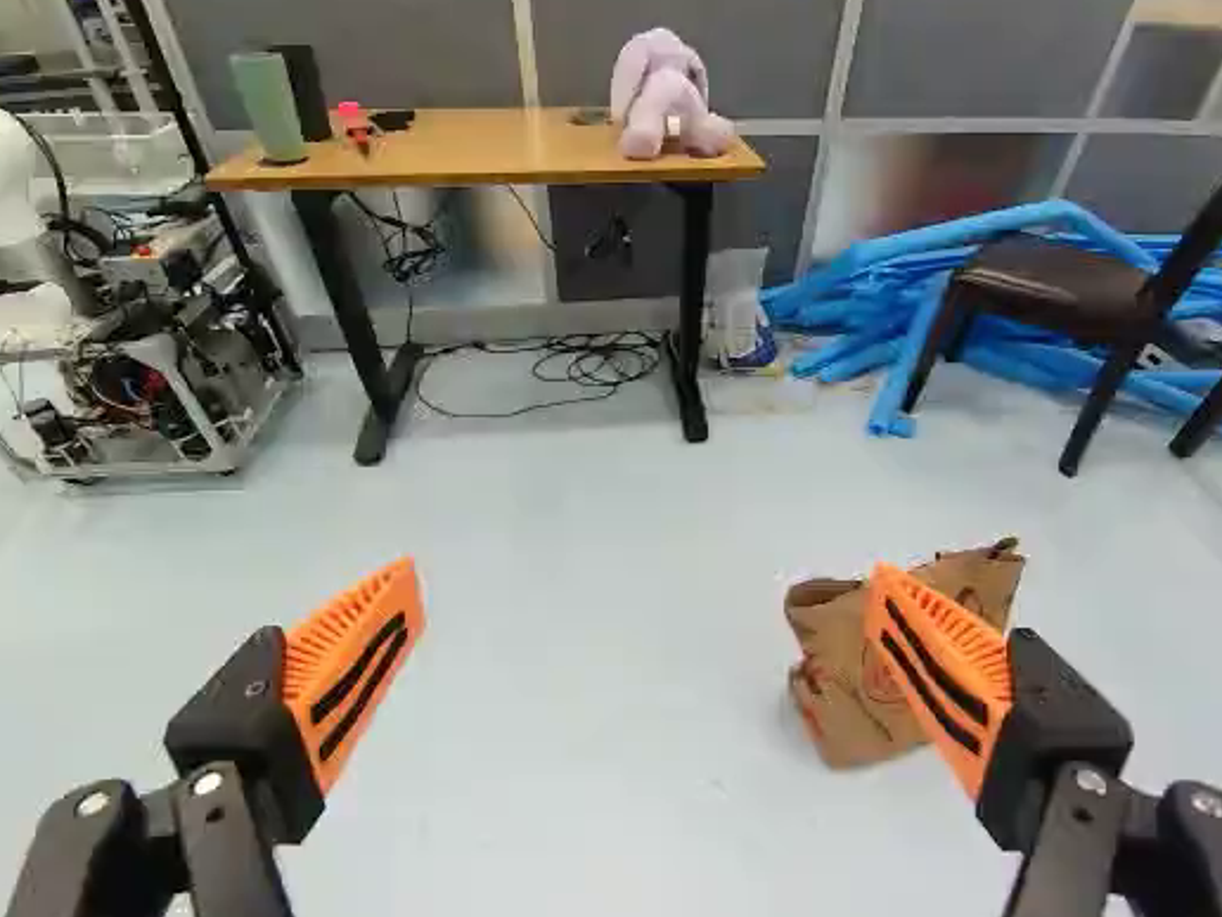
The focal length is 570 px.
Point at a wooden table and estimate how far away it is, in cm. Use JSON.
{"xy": [486, 155], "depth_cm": 116.3}
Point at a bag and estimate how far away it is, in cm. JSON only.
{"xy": [849, 700], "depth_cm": 87.7}
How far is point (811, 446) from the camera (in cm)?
156.2
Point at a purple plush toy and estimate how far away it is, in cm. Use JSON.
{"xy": [669, 95], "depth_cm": 110.9}
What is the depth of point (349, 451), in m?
1.524
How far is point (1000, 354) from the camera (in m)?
1.817
